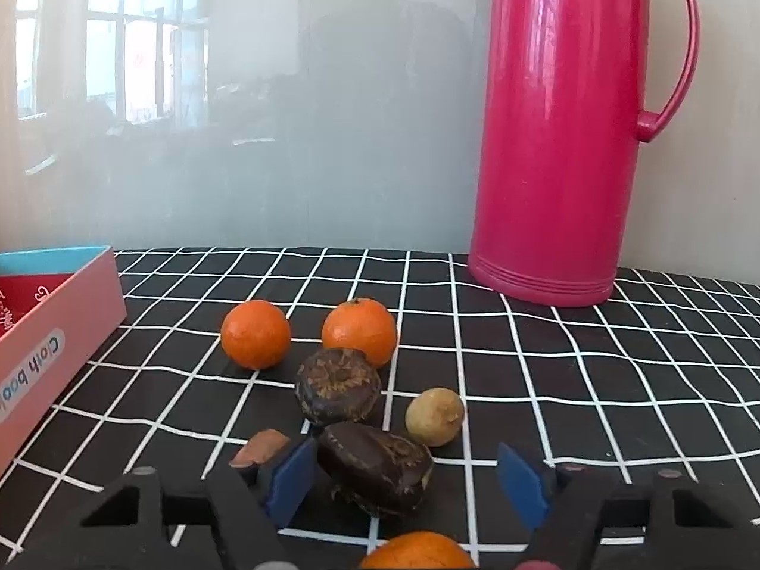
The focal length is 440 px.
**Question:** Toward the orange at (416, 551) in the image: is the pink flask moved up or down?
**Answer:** Down

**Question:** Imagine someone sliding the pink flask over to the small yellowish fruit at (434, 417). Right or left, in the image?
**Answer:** Left

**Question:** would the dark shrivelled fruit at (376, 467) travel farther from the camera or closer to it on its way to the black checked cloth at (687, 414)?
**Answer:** Farther

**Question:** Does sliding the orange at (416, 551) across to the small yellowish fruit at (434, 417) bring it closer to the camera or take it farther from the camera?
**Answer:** Farther

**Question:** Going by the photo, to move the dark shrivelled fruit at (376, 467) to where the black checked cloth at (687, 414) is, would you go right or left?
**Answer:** Right

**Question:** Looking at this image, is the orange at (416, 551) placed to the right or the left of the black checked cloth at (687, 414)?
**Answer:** Left

